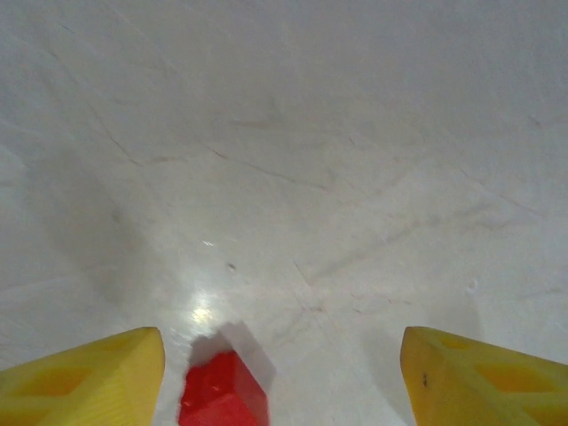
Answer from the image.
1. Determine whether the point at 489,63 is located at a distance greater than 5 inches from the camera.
yes
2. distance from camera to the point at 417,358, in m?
0.084 meters
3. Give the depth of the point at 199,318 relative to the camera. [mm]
185 millimeters
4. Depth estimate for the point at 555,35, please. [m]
0.166 meters
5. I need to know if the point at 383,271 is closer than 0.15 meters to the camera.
no
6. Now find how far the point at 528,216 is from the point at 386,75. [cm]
11.3 centimeters
